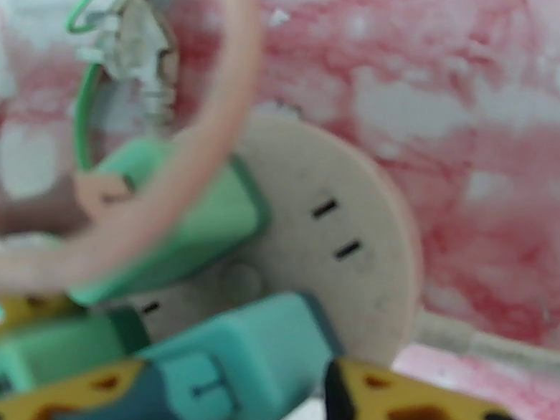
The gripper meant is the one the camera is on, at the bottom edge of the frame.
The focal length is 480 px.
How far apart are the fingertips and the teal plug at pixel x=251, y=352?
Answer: 13 mm
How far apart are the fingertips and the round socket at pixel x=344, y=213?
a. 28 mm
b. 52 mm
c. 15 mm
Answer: b
